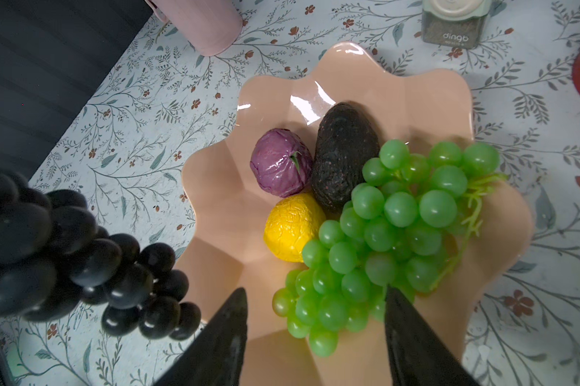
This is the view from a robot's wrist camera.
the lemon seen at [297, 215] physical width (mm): 41
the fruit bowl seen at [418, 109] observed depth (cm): 19.9
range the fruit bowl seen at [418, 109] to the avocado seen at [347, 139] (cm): 6.4
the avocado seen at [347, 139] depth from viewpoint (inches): 7.5
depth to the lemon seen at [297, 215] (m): 0.187
